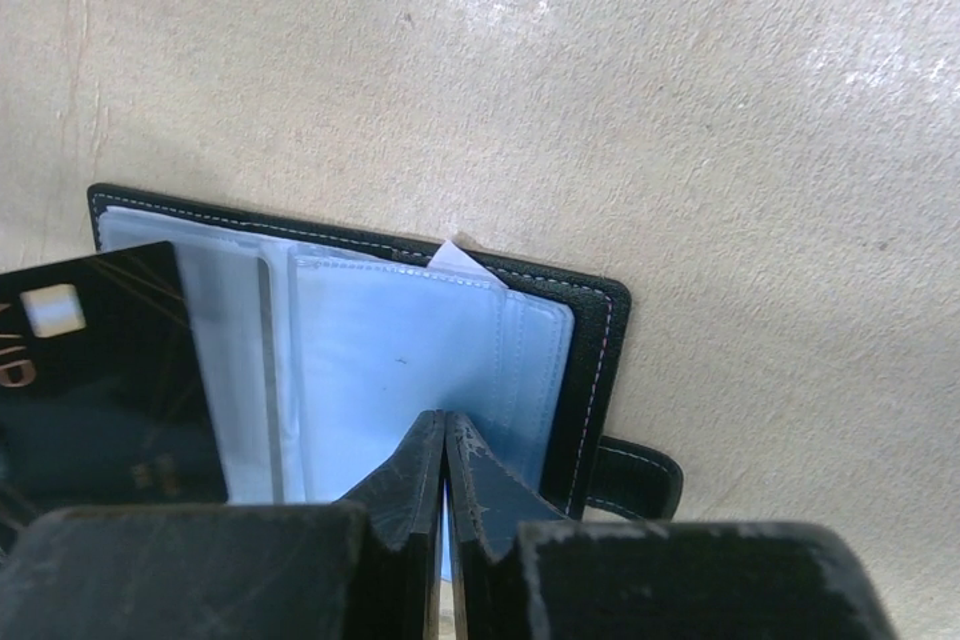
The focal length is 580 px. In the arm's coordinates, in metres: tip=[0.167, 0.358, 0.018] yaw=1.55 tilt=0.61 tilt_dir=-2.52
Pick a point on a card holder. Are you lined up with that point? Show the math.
Card holder: pixel (587, 456)
Where the gripper would land if it went straight down: (461, 414)
Gap right in the picture ≈ 0.035 m
Gap up in the picture ≈ -0.001 m
Picture right, in the arm's axes = (cos(yaw), sin(yaw)) = (cos(1.55), sin(1.55)) = (0.021, 1.000)
Picture up, in the arm's axes = (-sin(yaw), cos(yaw)) = (-1.000, 0.021)
Move = gap right × picture right + gap up × picture up = 0.035 × (0.021, 1.000) + (-0.001) × (-1.000, 0.021) = (0.002, 0.035) m
Goal = tip + move = (0.167, 0.358) + (0.002, 0.035) = (0.169, 0.393) m
Distance to move = √(0.002² + 0.035²) = 0.035 m
Lined up (within 0.02 m)? 0.035 ≥ 0.02, so no
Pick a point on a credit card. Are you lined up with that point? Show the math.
Credit card: pixel (50, 347)
Where the gripper would land if it went straight down: (461, 414)
Gap right in the picture ≈ -0.075 m
Gap up in the picture ≈ 0.027 m
Picture right, in the arm's axes = (cos(yaw), sin(yaw)) = (cos(1.55), sin(1.55)) = (0.021, 1.000)
Picture up, in the arm's axes = (-sin(yaw), cos(yaw)) = (-1.000, 0.021)
Move = gap right × picture right + gap up × picture up = -0.075 × (0.021, 1.000) + 0.027 × (-1.000, 0.021) = (-0.029, -0.074) m
Goal = tip + move = (0.167, 0.358) + (-0.029, -0.074) = (0.138, 0.284) m
Distance to move = √((-0.029)² + (-0.074)²) = 0.079 m
Lined up (within 0.02 m)? 0.079 ≥ 0.02, so no
